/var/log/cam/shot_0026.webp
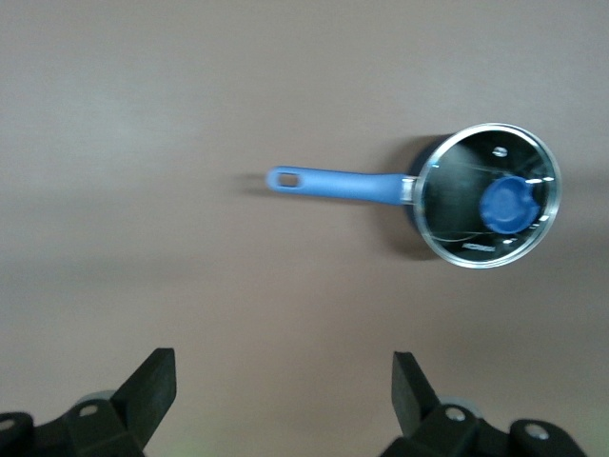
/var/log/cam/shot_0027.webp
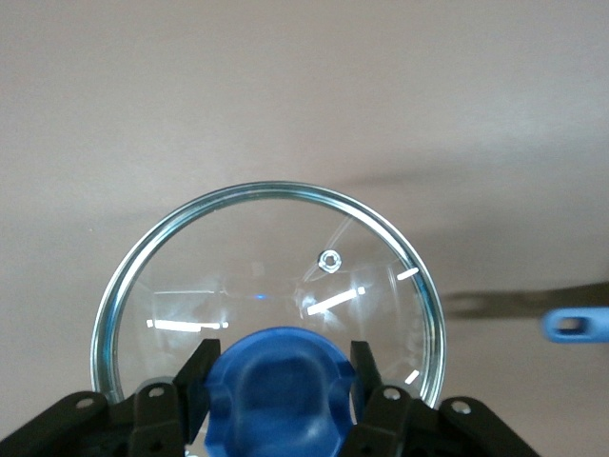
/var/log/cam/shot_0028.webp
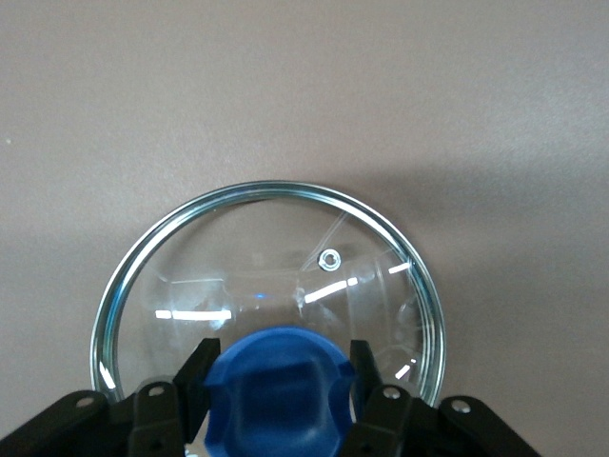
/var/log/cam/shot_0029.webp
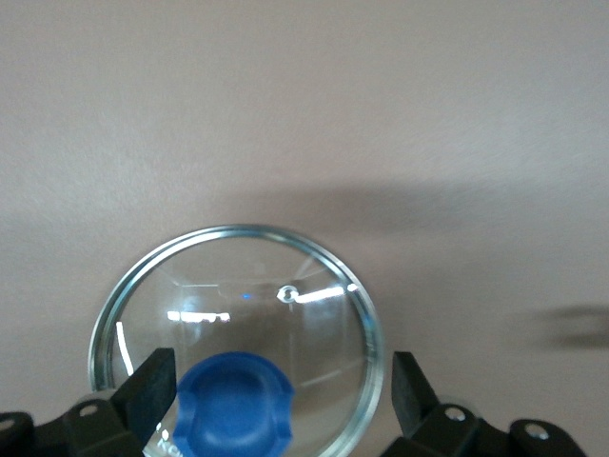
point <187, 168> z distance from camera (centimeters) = 21.0
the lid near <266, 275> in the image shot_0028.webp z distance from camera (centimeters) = 19.3
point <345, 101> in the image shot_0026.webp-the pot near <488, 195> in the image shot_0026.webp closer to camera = pot near <488, 195> in the image shot_0026.webp
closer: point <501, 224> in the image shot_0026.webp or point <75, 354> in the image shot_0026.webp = point <501, 224> in the image shot_0026.webp
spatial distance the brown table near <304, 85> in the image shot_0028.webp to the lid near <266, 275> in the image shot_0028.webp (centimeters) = 10.0
